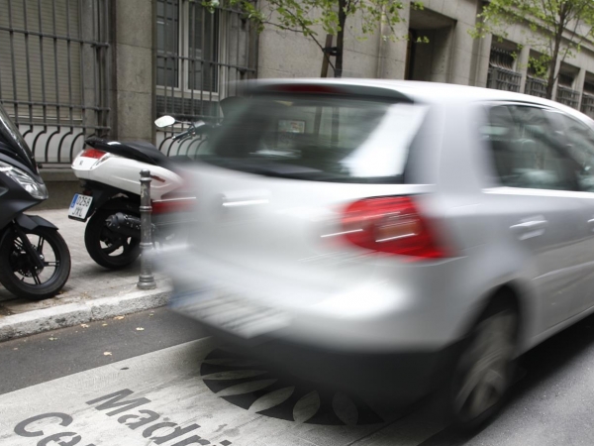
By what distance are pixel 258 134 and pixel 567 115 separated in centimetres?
218

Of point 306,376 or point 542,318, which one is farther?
point 542,318

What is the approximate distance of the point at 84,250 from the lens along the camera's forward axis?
252 inches

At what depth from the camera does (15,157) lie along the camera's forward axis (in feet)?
14.7

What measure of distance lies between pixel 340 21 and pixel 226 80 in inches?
132

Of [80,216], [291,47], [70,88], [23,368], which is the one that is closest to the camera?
[23,368]

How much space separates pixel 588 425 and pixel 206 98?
875 centimetres

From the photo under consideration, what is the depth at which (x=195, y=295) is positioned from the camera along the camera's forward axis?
309cm

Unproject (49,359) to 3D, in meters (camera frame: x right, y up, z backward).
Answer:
(-1.64, -0.90, -3.75)

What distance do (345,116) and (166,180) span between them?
9.84 feet

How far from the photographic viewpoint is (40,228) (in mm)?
4520

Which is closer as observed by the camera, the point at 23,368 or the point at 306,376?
the point at 306,376

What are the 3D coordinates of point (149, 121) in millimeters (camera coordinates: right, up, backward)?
(-2473, 1706, -9512)

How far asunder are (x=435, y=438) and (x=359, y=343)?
0.85 m

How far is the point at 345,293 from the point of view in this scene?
253 centimetres

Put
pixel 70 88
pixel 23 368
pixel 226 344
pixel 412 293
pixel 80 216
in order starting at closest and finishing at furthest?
pixel 412 293
pixel 226 344
pixel 23 368
pixel 80 216
pixel 70 88

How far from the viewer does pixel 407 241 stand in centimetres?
253

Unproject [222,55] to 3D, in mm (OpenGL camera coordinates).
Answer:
(-1414, 3152, -10723)

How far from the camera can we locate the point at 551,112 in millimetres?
3729

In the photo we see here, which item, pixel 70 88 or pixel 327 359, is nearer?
pixel 327 359

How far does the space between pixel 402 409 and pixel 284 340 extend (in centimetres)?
98

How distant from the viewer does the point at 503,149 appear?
313 centimetres

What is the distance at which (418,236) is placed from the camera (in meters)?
2.54
